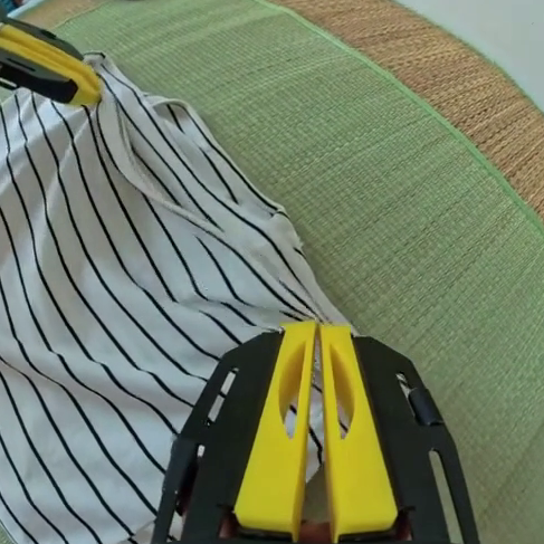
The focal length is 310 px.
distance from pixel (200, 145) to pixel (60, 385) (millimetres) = 268
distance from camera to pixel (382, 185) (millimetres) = 337
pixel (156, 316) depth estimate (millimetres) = 253
